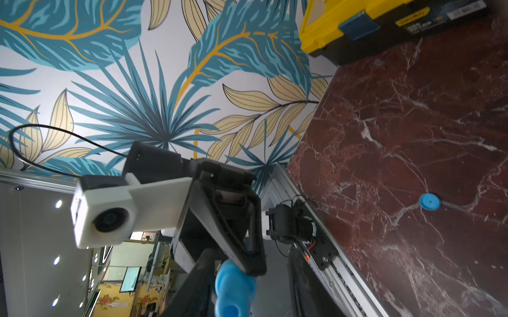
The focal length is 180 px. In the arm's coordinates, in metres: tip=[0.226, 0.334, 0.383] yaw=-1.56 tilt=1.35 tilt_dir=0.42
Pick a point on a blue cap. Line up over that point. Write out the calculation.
Blue cap: pixel (429, 200)
Going straight down, the gripper lands at: (495, 285)
Gap right in the image ≈ -0.012 m
Gap up in the image ≈ 0.115 m
Image right, in the arm's axes = (cos(yaw), sin(yaw)) = (cos(-1.56), sin(-1.56)) = (0.011, -1.000)
Image up, in the arm's axes = (-sin(yaw), cos(yaw)) = (1.000, 0.011)
Move = gap right × image right + gap up × image up = -0.012 × (0.011, -1.000) + 0.115 × (1.000, 0.011) = (0.115, 0.013) m
Target = tip + move = (0.226, 0.334) + (0.115, 0.013) = (0.341, 0.347) m
Distance to move = √(0.115² + 0.013²) = 0.116 m
Lined up before the move (within 0.02 m)? 0.116 ≥ 0.02, so no
